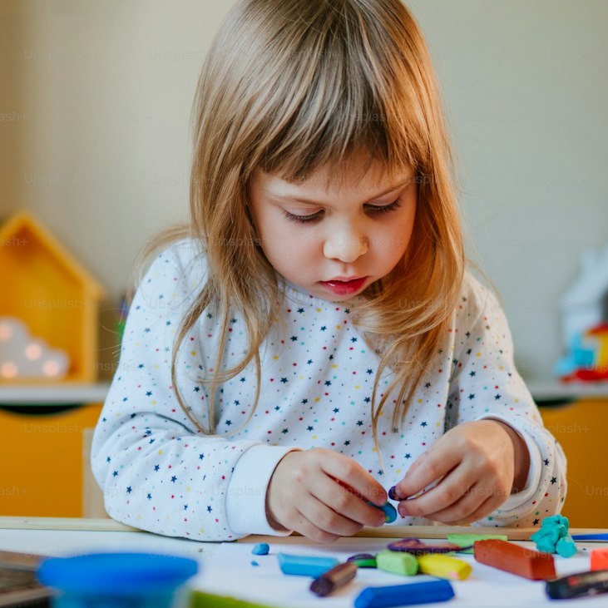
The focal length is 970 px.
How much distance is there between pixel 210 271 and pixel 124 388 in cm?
14

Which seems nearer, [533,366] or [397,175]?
[397,175]

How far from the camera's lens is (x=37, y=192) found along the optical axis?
2.49m

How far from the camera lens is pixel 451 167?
1.01 metres

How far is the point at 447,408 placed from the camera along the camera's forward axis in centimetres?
105

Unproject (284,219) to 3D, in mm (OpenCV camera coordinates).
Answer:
(-18, -78, 893)

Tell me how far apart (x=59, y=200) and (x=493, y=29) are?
4.02 ft

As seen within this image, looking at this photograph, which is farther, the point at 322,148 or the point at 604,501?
the point at 604,501

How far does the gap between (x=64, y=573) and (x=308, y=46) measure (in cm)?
58

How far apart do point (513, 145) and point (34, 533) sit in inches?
79.8

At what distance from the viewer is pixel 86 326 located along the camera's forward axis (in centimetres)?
241

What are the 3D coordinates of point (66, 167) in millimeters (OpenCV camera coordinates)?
(-607, -351, 2510)

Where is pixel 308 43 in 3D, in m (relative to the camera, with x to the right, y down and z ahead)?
(0.00, -0.24, 0.88)

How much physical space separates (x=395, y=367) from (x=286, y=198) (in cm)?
24

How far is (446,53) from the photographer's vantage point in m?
2.55

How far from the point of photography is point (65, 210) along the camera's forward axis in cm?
251

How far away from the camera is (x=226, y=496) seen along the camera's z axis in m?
0.80

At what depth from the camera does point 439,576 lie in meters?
0.64

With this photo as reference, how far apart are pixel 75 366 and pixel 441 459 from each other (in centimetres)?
179

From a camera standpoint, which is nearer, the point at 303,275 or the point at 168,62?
the point at 303,275

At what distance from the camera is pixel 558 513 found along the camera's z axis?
1001 millimetres
